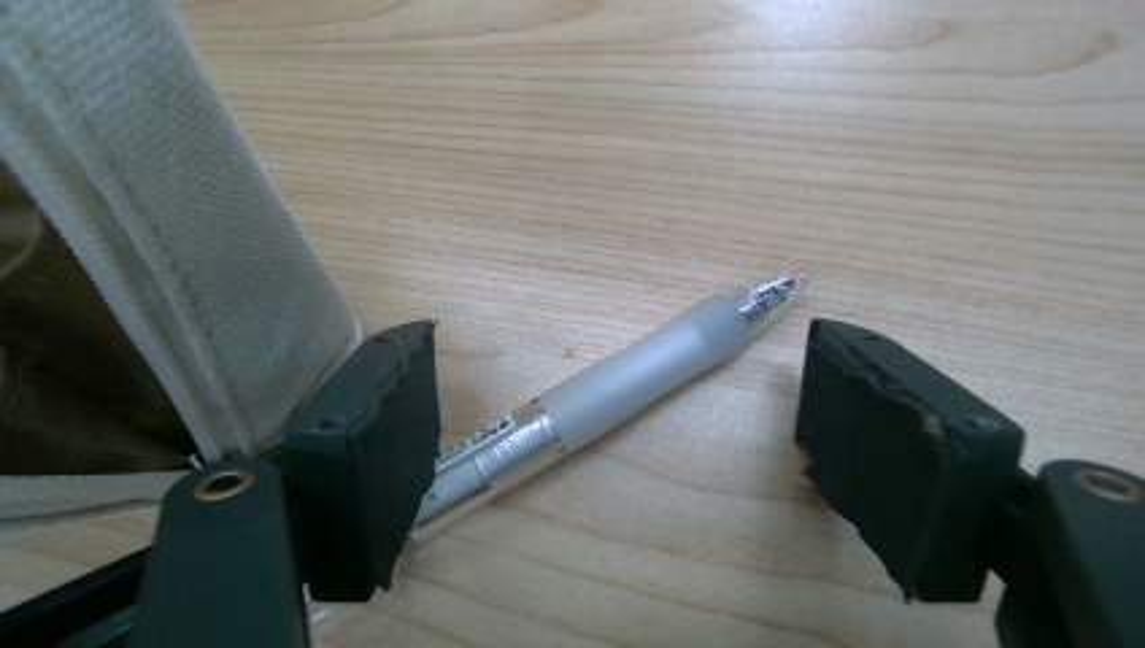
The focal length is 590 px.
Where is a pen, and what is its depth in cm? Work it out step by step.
Pixel: (595, 400)
Edge pixels: (586, 369), (618, 423)
Apparent size = √((618 − 586)² + (423 − 369)²) = 63 px
True size ≈ 1.1 cm
Distance = focal length × true size / apparent size = 590 × 1.1 / 63 = 10.3 cm
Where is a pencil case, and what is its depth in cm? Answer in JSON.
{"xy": [179, 325], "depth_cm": 6.8}
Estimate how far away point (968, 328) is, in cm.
11.0
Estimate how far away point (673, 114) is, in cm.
13.3
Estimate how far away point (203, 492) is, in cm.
6.1
